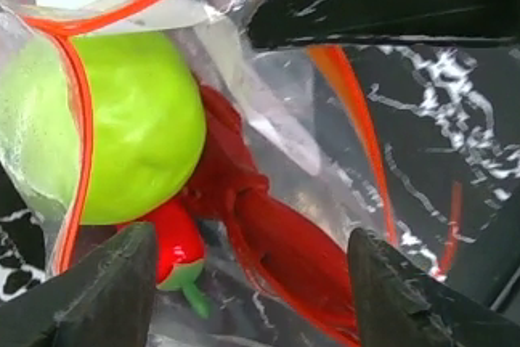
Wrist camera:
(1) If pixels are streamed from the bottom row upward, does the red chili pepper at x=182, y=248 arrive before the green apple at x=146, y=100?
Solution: yes
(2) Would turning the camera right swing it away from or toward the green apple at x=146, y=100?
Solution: away from
